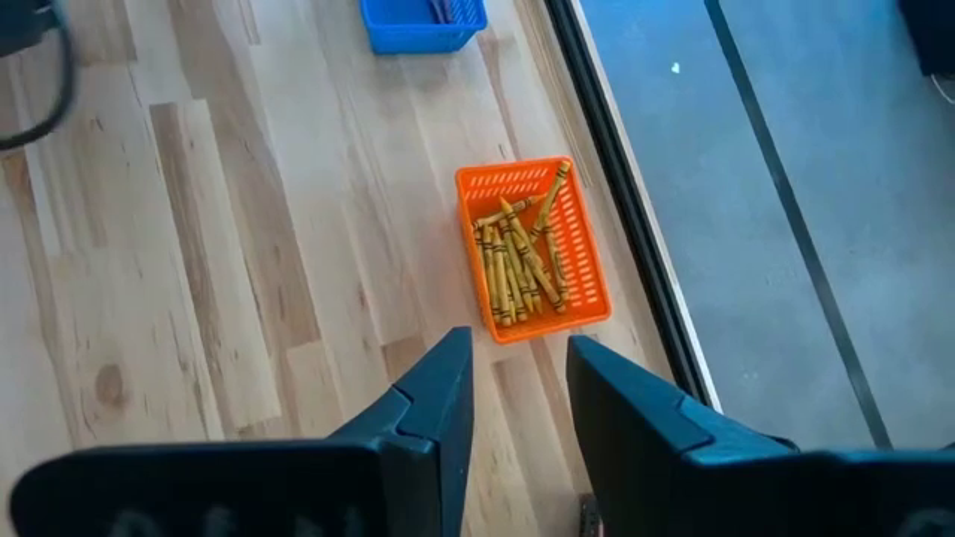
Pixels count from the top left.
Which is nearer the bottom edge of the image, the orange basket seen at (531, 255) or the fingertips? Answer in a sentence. The fingertips are nearer the bottom of the image than the orange basket seen at (531, 255).
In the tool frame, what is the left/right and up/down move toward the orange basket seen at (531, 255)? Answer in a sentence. Move the gripper 3.4 cm right and 9.4 cm down.
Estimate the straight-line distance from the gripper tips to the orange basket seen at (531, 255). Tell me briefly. Close to 35.5 cm.
